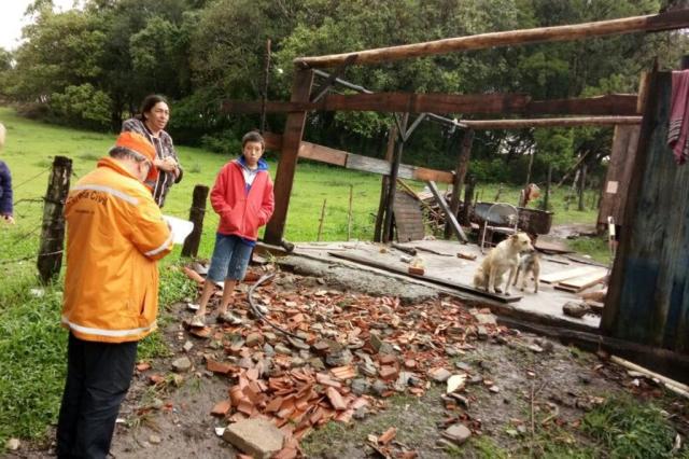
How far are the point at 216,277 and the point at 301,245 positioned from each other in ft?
11.2

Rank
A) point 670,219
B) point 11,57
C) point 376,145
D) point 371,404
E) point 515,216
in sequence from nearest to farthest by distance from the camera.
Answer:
1. point 371,404
2. point 670,219
3. point 515,216
4. point 376,145
5. point 11,57

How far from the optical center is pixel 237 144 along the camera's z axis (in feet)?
115

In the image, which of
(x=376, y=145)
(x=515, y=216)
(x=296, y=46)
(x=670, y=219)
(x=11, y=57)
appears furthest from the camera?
(x=11, y=57)

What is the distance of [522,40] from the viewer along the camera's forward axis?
5066 mm

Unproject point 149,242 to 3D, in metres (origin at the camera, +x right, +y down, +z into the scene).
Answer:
(-1.09, 0.08, 2.62)

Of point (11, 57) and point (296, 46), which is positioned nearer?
point (296, 46)

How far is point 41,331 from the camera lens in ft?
12.4

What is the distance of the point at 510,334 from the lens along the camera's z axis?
5.08 metres

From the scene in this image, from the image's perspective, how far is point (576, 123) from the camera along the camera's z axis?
8852 mm

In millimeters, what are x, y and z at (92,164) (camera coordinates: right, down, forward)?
(-10583, -2730, 19594)

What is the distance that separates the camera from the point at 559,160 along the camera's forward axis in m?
24.8

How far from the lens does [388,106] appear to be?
6.11m

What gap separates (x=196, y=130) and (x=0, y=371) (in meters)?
39.2

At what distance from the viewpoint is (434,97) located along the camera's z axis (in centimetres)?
574

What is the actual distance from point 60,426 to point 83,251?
3.51 feet

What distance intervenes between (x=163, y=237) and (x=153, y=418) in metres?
1.51

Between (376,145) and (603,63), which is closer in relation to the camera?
(603,63)

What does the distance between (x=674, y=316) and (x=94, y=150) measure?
2612 cm

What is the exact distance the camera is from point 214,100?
37.3 metres

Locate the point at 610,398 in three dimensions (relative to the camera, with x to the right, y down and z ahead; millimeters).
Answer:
(2260, 1429, 3965)

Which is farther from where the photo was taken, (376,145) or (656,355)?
(376,145)

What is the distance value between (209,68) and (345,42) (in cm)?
1261
